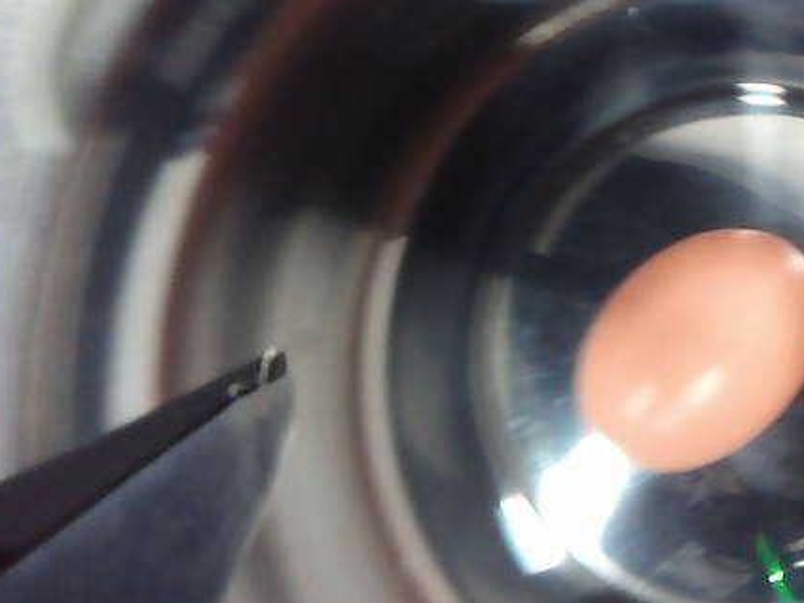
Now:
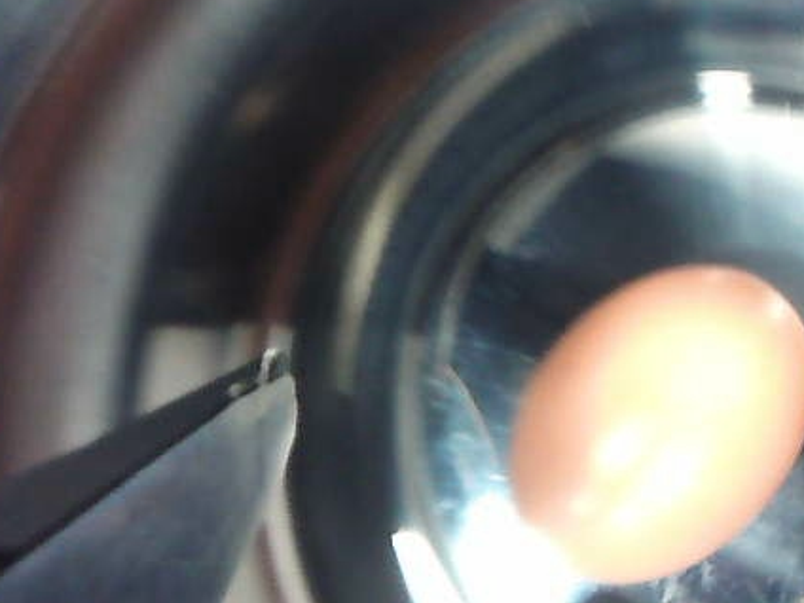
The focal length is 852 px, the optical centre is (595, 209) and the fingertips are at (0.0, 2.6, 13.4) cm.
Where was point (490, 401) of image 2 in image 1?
[556, 336]
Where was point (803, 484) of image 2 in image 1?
out of view
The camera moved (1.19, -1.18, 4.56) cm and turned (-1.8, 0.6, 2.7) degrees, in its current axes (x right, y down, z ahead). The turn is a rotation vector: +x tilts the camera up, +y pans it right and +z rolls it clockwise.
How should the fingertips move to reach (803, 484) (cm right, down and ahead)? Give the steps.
Match in image 1: out of view, so can't triangulate
Estimated depth ≈ 18.1 cm
Right of the camera = (x - centre x) * depth / focal length = (803 - 595) * 18.1 / 852 = 4.4 cm
Down from the camera = (y - centre y) * depth / focal length = (484 - 209) * 18.1 / 852 = 5.8 cm
From the fingertips = (right, down, depth) - fingertips = (4.4, 5.8, 18.1) - (0.0, 2.6, 13.4) = (4.4, 3.2, 4.7) cm
Is that point where the fingertips would close? no
